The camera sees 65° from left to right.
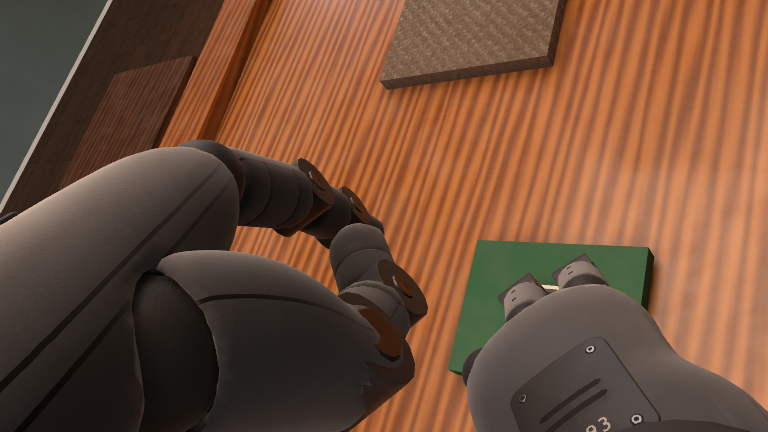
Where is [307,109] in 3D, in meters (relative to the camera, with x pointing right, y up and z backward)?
(-0.113, 0.157, -0.891)

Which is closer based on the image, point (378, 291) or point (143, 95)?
point (378, 291)

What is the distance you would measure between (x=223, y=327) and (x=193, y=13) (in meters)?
3.847

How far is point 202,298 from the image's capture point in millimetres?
86

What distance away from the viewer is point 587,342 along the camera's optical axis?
0.175 metres

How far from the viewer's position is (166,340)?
80mm

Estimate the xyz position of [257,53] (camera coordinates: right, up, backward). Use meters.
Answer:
(-0.218, 0.280, -1.042)

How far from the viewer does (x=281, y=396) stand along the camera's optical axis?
9.4 cm

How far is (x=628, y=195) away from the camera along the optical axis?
55.7 cm

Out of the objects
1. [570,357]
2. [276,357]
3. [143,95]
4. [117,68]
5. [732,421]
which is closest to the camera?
[276,357]

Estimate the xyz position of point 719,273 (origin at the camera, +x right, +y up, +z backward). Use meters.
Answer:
(0.269, -0.046, -0.486)

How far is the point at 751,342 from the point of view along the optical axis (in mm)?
453

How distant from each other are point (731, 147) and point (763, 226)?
7.9 cm

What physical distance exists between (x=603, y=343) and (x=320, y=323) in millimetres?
103

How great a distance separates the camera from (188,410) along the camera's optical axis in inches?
3.26

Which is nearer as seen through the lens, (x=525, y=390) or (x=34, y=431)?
(x=34, y=431)

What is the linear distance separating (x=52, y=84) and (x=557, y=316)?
15.570 ft

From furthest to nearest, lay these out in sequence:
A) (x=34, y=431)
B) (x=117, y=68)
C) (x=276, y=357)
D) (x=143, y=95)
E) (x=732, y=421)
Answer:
(x=117, y=68) > (x=143, y=95) > (x=732, y=421) > (x=276, y=357) > (x=34, y=431)

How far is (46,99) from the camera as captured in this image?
417.3cm

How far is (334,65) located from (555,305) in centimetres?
75.6

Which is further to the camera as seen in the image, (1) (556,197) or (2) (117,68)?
(2) (117,68)

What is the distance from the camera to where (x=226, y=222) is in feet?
0.373
